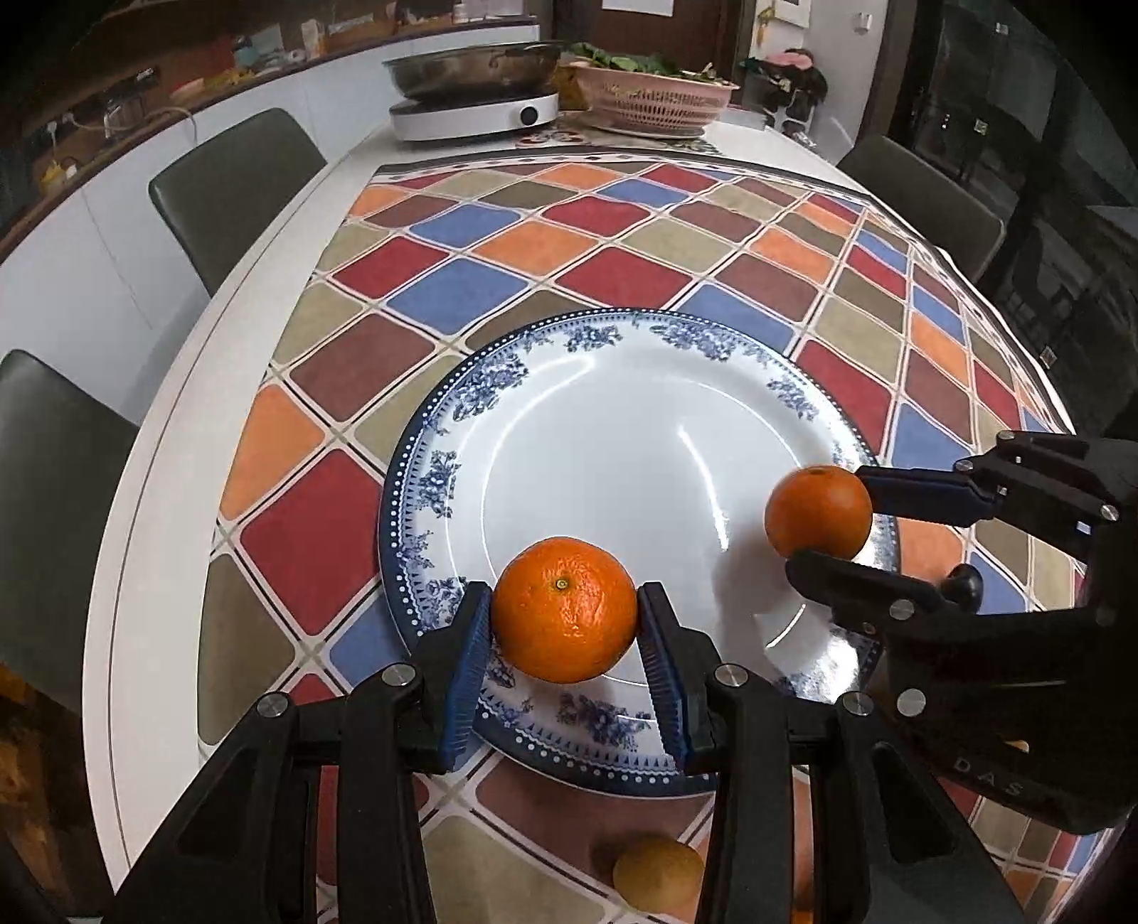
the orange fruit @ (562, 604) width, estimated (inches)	1.4
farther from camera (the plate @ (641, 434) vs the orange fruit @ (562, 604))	plate
